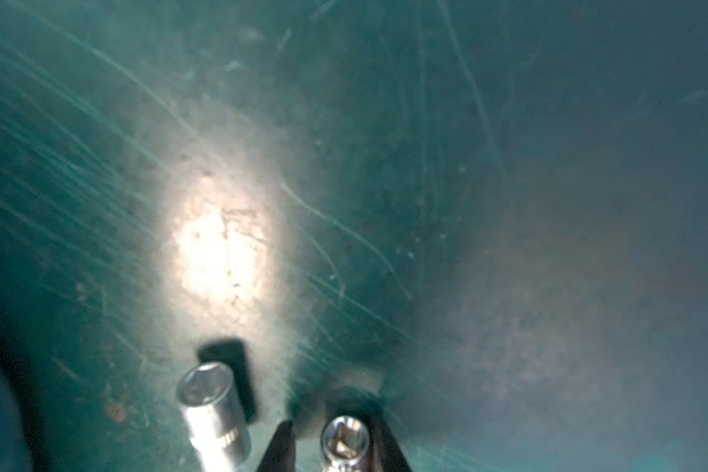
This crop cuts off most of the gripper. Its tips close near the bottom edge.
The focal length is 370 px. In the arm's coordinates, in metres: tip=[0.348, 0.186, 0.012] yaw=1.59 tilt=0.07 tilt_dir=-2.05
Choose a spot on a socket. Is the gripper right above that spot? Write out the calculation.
Socket: at (345, 467)
Going straight down, the gripper lands at: (326, 457)
Offset right in the picture ≈ 0.005 m
Offset up in the picture ≈ 0.007 m, ignoring height (the point only appears below the landing spot because of the viewpoint)
Picture right, in the arm's axes = (cos(yaw), sin(yaw)) = (cos(1.59), sin(1.59)) = (-0.019, 1.000)
Picture up, in the arm's axes = (-sin(yaw), cos(yaw)) = (-1.000, -0.019)
Move = offset right · picture right + offset up · picture up = 0.005 · (-0.019, 1.000) + 0.007 · (-1.000, -0.019) = (-0.007, 0.005) m
Target = tip + move = (0.348, 0.186) + (-0.007, 0.005) = (0.341, 0.191) m
Length of the move = √((-0.007)² + 0.005²) = 0.009 m
Lined up (within 0.02 m)? 0.009 < 0.02, so yes
